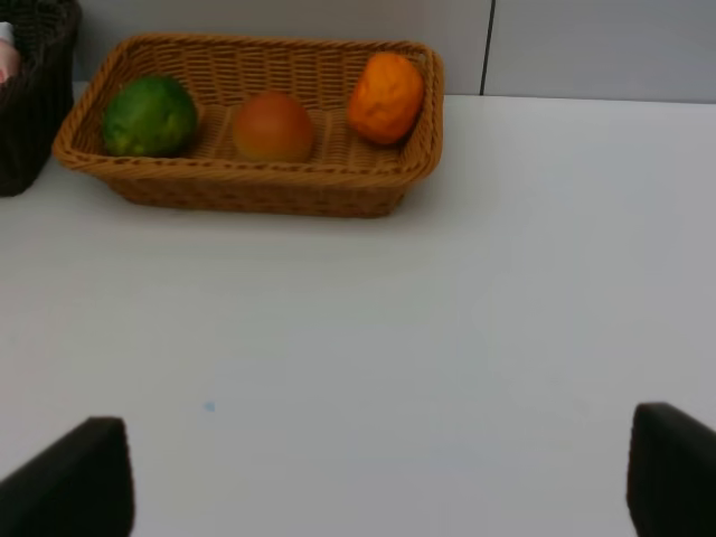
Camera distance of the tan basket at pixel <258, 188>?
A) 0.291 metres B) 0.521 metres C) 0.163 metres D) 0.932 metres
B) 0.521 metres
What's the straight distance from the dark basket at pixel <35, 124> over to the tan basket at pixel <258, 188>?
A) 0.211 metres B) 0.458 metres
A) 0.211 metres
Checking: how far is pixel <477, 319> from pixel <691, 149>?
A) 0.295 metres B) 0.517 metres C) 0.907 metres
A) 0.295 metres
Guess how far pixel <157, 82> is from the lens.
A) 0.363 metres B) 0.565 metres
B) 0.565 metres
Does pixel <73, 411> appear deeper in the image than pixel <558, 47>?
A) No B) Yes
A) No
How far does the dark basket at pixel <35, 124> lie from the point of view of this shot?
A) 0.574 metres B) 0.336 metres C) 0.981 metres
A) 0.574 metres
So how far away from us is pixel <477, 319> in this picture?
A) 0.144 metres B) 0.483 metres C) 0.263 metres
B) 0.483 metres
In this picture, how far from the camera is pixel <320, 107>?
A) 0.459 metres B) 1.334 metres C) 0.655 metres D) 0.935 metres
C) 0.655 metres
